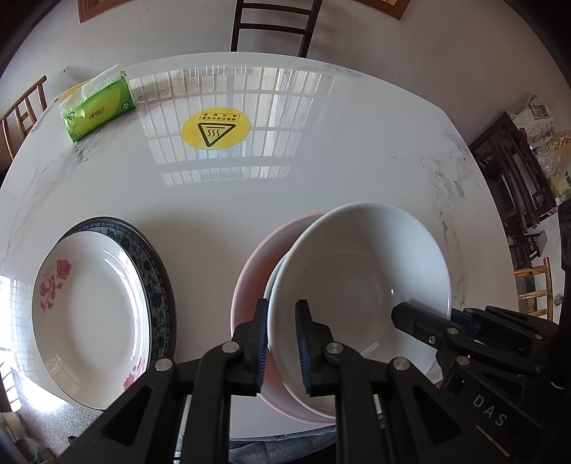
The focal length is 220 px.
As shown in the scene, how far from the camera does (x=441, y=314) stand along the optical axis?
0.357 feet

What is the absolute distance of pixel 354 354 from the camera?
0.238ft

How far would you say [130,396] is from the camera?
0.045m

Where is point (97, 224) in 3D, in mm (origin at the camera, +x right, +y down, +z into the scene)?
(-195, -23, 170)

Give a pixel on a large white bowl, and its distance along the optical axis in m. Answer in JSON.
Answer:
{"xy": [360, 281], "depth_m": 0.151}

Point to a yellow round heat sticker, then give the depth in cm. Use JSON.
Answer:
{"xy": [216, 129], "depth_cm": 26.9}

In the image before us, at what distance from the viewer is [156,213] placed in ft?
0.704

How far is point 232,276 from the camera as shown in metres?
0.208

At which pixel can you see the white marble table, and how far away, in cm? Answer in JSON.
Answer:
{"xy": [285, 186], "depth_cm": 25.4}

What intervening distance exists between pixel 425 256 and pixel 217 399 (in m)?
0.136

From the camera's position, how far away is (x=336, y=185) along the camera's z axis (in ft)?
0.882

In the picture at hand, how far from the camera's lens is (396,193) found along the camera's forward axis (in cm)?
28.8

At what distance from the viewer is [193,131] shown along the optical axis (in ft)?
0.860

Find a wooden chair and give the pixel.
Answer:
[271, 25]

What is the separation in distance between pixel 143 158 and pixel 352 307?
30.1 centimetres

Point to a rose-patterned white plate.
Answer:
[89,314]

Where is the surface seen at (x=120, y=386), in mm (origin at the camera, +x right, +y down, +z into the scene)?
(-151, 131, 131)

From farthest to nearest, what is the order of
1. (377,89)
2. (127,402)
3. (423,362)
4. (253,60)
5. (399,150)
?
(377,89)
(253,60)
(399,150)
(423,362)
(127,402)

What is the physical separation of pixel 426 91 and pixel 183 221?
1.650 metres

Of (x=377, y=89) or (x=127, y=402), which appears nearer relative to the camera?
(x=127, y=402)

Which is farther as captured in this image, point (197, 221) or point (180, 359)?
point (197, 221)

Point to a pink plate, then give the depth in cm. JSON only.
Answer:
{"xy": [249, 278], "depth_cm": 13.1}

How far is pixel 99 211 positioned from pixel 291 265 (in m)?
0.259
